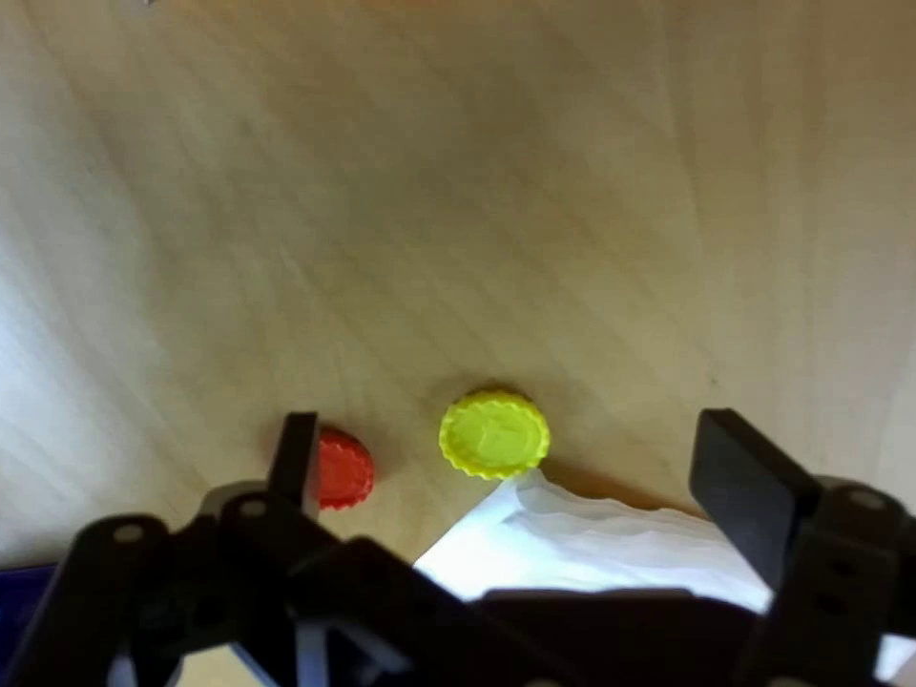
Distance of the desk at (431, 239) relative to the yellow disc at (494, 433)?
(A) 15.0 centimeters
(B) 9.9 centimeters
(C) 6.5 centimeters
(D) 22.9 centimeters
C
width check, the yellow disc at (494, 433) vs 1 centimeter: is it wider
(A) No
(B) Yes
B
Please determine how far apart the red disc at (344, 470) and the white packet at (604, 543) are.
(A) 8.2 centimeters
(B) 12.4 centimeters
A
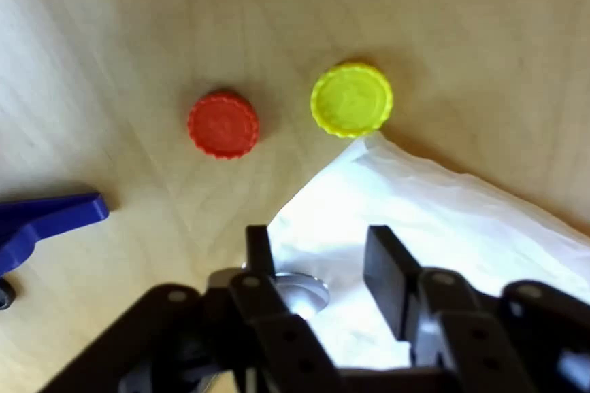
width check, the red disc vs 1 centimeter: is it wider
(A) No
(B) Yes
B
